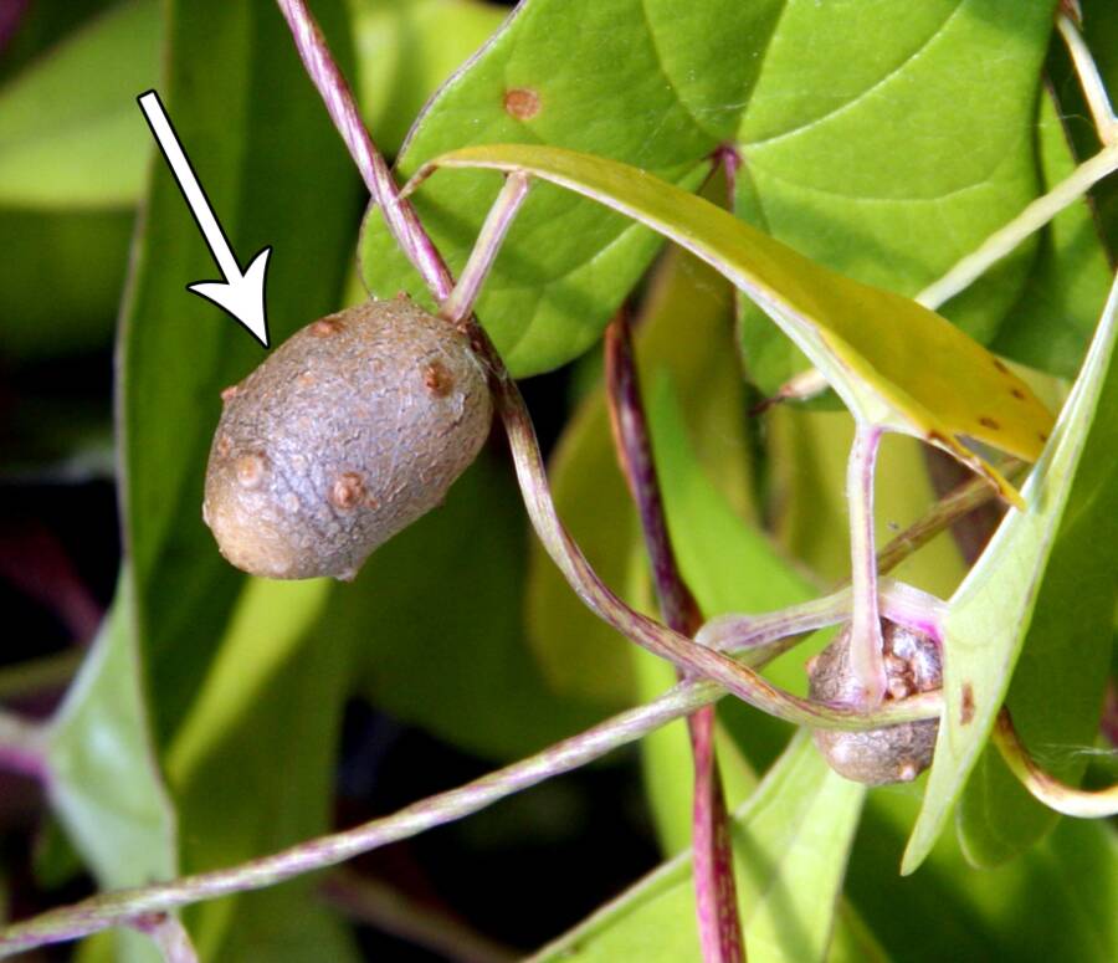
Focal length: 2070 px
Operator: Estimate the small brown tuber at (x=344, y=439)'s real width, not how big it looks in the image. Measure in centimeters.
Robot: 1.3 centimeters.
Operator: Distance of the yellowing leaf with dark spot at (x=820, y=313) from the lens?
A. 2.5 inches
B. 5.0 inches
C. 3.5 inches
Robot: B. 5.0 inches
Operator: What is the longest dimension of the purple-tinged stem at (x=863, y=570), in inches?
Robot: 0.7 inches.
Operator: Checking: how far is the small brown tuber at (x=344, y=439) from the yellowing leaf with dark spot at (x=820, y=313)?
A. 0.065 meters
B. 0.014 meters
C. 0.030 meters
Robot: C. 0.030 meters
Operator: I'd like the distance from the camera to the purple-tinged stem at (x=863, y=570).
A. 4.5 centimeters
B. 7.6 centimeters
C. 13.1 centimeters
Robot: C. 13.1 centimeters
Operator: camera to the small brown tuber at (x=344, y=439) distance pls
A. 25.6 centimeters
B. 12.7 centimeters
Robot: B. 12.7 centimeters
